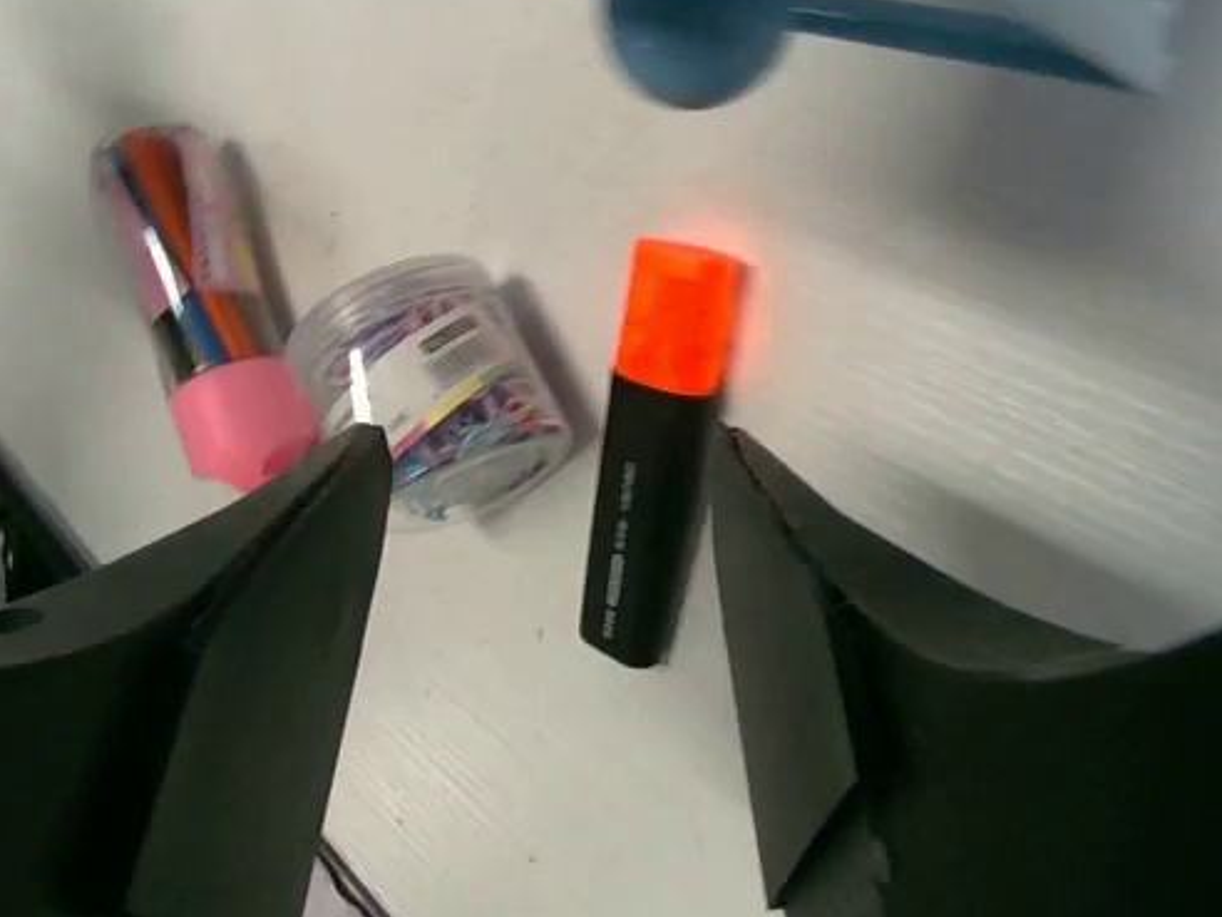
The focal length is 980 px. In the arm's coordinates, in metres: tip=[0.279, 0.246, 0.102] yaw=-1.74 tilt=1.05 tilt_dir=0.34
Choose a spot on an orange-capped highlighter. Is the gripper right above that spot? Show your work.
Orange-capped highlighter: at (679, 314)
Spot straight below the gripper: (816, 408)
Error right in the image ≈ -0.027 m
Error up in the image ≈ 0.021 m
Image right, in the arm's axes = (cos(yaw), sin(yaw)) = (cos(-1.74), sin(-1.74)) = (-0.168, -0.986)
Image up, in the arm's axes = (-sin(yaw), cos(yaw)) = (0.986, -0.168)
Move = error right · image right + error up · image up = -0.027 · (-0.168, -0.986) + 0.021 · (0.986, -0.168) = (0.025, 0.023) m
Target = tip + move = (0.279, 0.246) + (0.025, 0.023) = (0.304, 0.269) m
Length of the move = √(0.025² + 0.023²) = 0.034 m
Lined up (within 0.02 m)? 0.034 ≥ 0.02, so no
